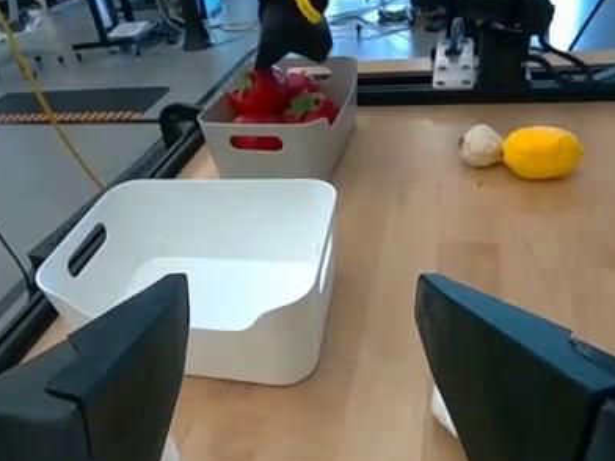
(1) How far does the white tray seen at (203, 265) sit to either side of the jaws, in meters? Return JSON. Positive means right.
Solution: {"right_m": -0.063}
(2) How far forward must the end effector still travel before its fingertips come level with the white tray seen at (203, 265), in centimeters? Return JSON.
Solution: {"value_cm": 31.4}
